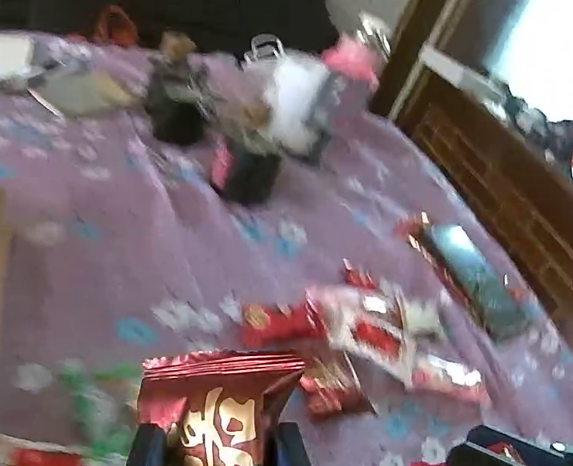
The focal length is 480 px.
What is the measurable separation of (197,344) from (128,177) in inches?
7.19

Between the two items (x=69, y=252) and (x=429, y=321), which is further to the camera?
(x=429, y=321)

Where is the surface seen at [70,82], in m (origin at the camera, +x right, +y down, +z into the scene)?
(-0.248, -0.190, 0.512)

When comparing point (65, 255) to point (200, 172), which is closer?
point (65, 255)

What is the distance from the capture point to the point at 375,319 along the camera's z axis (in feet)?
1.166

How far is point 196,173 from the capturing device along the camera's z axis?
44.8cm

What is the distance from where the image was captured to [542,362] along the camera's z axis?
1.551ft

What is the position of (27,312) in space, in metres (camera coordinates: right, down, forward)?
(-0.155, 0.044, 0.254)

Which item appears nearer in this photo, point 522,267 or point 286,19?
point 522,267

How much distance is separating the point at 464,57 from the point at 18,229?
63.54 inches

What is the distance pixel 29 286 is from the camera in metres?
0.269

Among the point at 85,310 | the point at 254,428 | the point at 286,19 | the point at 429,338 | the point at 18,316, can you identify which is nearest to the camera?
the point at 254,428

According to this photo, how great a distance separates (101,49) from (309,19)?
1.168 metres

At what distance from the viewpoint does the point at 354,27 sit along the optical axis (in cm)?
185.9

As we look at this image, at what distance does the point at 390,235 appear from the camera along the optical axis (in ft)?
1.654

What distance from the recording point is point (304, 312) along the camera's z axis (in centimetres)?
34.1

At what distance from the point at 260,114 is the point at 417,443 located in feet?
0.984

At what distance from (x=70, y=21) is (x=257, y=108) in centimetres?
116.1

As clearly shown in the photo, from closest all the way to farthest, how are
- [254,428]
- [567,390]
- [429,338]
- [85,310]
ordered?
[254,428]
[85,310]
[429,338]
[567,390]

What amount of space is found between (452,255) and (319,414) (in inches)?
12.62

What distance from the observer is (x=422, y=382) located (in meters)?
0.342

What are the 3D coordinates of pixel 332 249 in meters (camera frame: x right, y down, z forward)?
(0.043, 0.015, 0.448)

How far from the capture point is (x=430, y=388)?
1.131ft
